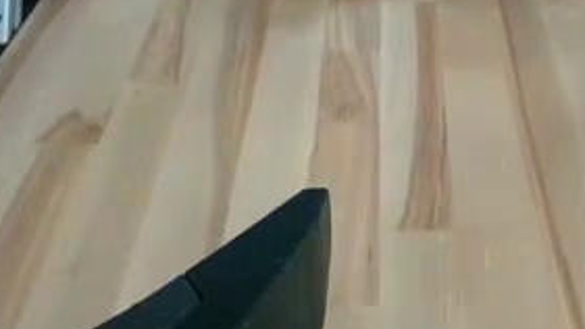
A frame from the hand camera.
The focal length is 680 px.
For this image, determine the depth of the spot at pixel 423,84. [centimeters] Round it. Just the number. 47
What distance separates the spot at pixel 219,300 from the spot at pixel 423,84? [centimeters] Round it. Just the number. 42
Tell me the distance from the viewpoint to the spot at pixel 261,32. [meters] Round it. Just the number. 0.52
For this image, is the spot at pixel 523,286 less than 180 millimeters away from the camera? No.
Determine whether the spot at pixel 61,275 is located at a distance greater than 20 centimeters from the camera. Yes.
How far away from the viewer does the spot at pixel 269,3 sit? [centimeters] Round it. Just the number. 55
